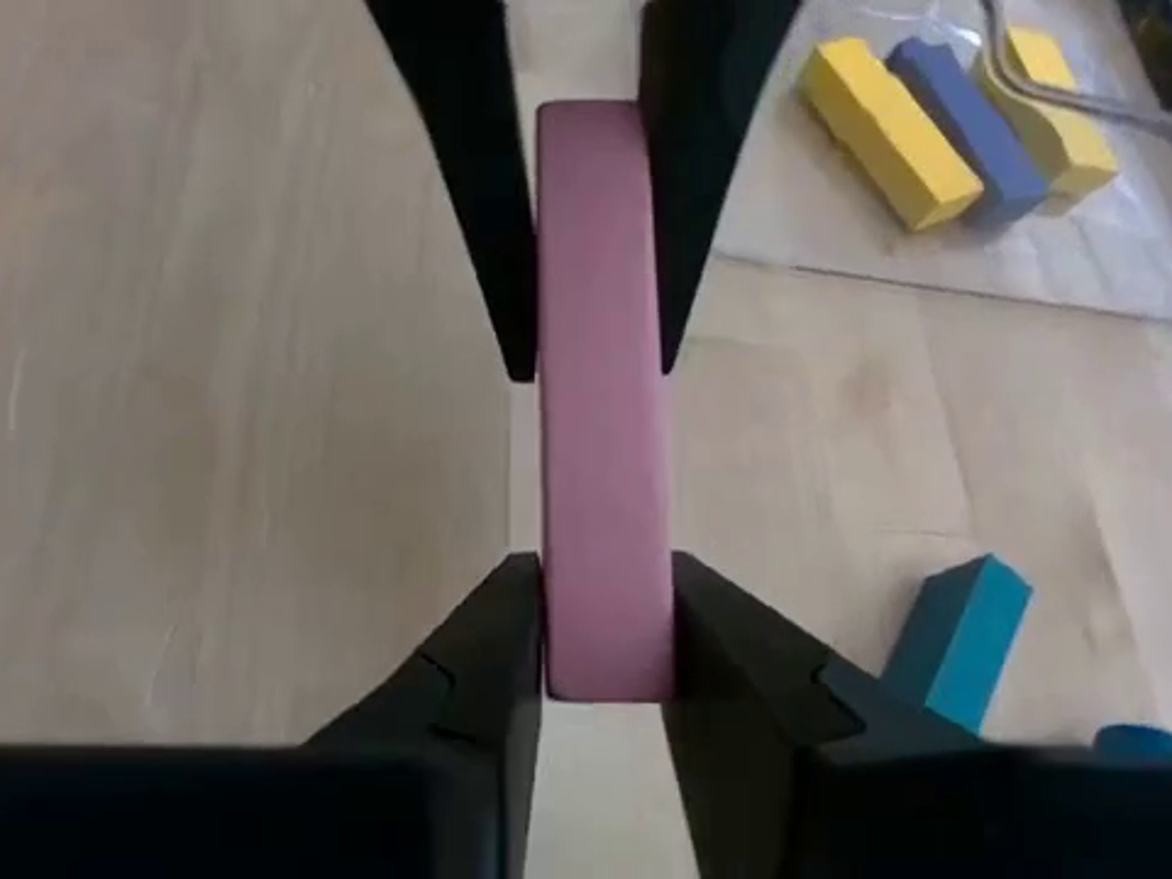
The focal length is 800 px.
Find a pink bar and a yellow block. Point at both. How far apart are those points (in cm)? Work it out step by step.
Pink bar: pixel (599, 343), depth ≈ 9.4 cm
Yellow block: pixel (865, 106), depth ≈ 27.6 cm
Offset in the image plane ≈ 15.3 cm
Depth offset = 27.6 - 9.4 = 18.2 cm
Total distance = sqrt(offset in the image plane^2 + depth offset^2) = sqrt(15.3^2 + 18.2^2) = 23.8 cm
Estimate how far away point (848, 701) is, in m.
0.065
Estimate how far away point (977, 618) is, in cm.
19.4
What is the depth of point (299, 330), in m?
0.209
